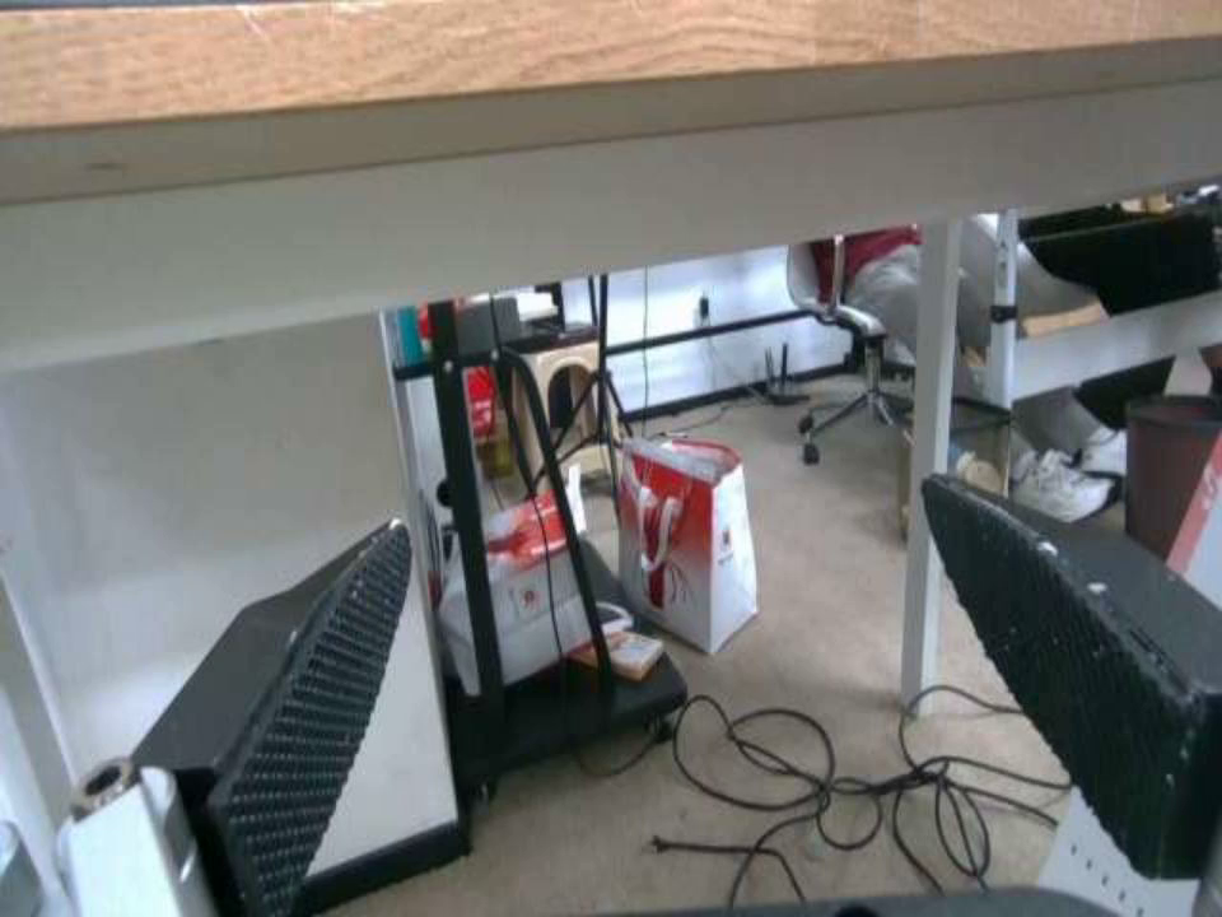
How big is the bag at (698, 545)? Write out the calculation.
Real size ≈ 30.5 cm
Opposite edges: (618, 547), (751, 544)
Size in the image = sqrt((751 - 618)^2 + (547 - 544)^2) = 133 px
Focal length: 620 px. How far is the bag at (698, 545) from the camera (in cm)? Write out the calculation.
Distance from the camera = focal length * real size / size in the image = 620 * 30.5 / 133 = 142.2 cm
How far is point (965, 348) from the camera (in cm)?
184.8
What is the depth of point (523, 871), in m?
0.905
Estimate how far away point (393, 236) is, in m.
0.264
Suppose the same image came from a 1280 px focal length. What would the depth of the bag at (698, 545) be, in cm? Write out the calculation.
Distance from the camera = focal length * real size / size in the image = 1280 * 30.5 / 133 = 293.5 cm
